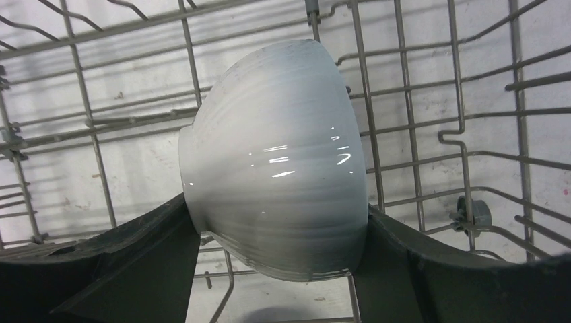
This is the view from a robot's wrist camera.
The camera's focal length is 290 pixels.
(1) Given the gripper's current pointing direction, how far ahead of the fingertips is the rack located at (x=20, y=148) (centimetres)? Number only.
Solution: 13.6
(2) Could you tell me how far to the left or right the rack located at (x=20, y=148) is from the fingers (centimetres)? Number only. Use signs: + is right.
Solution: -29.5
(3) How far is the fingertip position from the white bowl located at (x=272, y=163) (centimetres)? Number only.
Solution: 5.2
